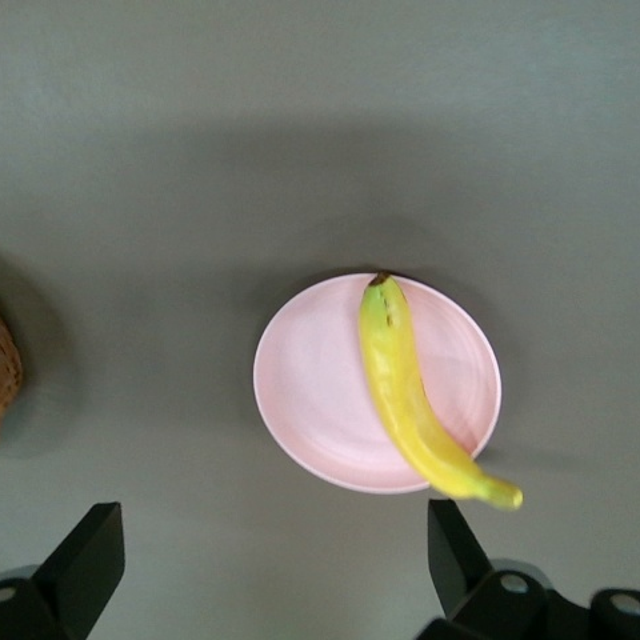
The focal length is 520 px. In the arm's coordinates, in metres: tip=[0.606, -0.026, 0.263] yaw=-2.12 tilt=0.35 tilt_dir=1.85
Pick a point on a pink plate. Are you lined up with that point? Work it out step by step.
Pink plate: pixel (311, 390)
Spot straight below the gripper: (365, 296)
Gap right in the image: about -0.048 m
Gap up in the image: about -0.097 m
Image right, in the arm's axes = (cos(yaw), sin(yaw)) = (cos(-2.12), sin(-2.12)) = (-0.522, -0.853)
Image up, in the arm's axes = (-sin(yaw), cos(yaw)) = (0.853, -0.522)
Move = gap right * image right + gap up * image up = -0.048 * (-0.522, -0.853) + (-0.097) * (0.853, -0.522) = (-0.058, 0.092) m
Target = tip + move = (0.606, -0.026) + (-0.058, 0.092) = (0.548, 0.066) m
Distance to move = sqrt((-0.058)^2 + 0.092^2) = 0.109 m
Lined up (within 0.02 m)? 0.109 >= 0.02, so no
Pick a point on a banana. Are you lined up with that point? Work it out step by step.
Banana: pixel (430, 450)
Spot straight below the gripper: (365, 296)
Gap right in the image: about 0.053 m
Gap up in the image: about -0.119 m
Image right, in the arm's axes = (cos(yaw), sin(yaw)) = (cos(-2.12), sin(-2.12)) = (-0.522, -0.853)
Image up, in the arm's axes = (-sin(yaw), cos(yaw)) = (0.853, -0.522)
Move = gap right * image right + gap up * image up = 0.053 * (-0.522, -0.853) + (-0.119) * (0.853, -0.522) = (-0.129, 0.017) m
Target = tip + move = (0.606, -0.026) + (-0.129, 0.017) = (0.477, -0.009) m
Distance to move = sqrt((-0.129)^2 + 0.017^2) = 0.130 m
Lined up (within 0.02 m)? 0.130 >= 0.02, so no
